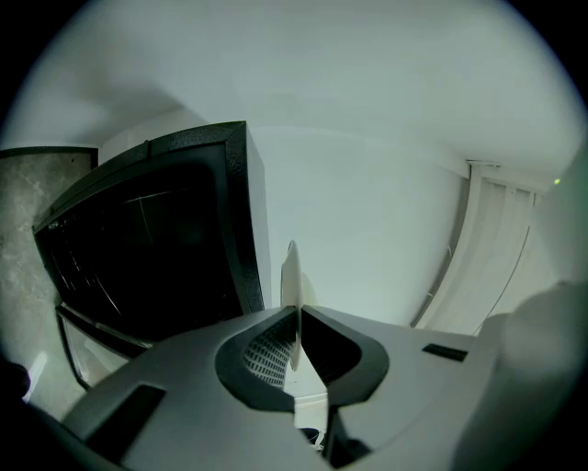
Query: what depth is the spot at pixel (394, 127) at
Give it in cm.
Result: 52.2
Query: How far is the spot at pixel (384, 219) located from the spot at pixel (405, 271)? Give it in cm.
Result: 61.5
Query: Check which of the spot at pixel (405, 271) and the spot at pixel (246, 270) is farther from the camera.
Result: spot at pixel (405, 271)
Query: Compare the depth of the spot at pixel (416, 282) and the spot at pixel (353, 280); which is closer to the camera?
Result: spot at pixel (353, 280)
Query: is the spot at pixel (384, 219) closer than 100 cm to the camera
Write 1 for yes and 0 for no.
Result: 1
